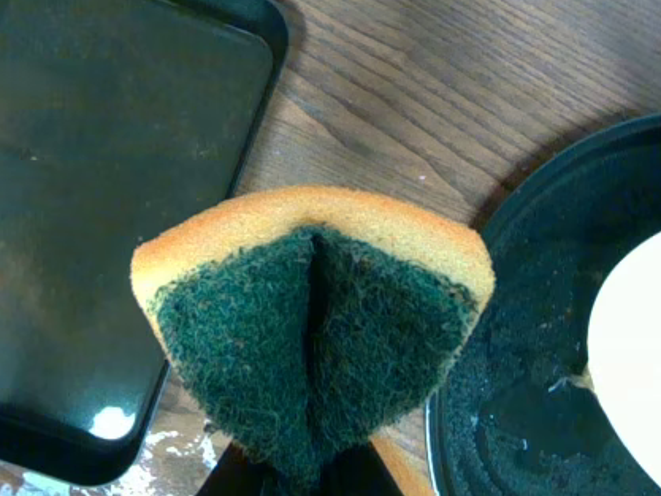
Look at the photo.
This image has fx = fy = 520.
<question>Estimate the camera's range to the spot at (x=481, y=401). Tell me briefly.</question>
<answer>316 millimetres.</answer>
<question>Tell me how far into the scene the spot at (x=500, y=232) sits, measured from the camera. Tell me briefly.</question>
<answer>Roughly 315 millimetres.</answer>
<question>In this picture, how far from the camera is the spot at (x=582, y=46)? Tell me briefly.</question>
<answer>That's 337 millimetres.</answer>
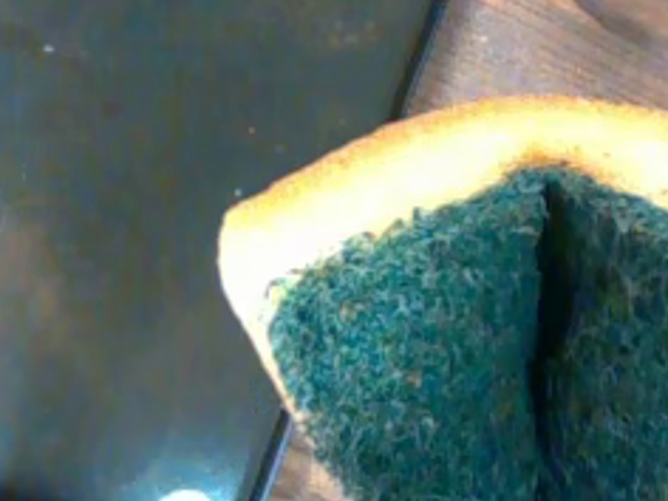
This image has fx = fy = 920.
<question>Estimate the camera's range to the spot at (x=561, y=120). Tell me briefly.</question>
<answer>66 millimetres.</answer>
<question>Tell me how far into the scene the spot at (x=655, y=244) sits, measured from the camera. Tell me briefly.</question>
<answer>Roughly 62 millimetres.</answer>
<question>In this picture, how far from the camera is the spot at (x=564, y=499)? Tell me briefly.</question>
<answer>That's 73 millimetres.</answer>
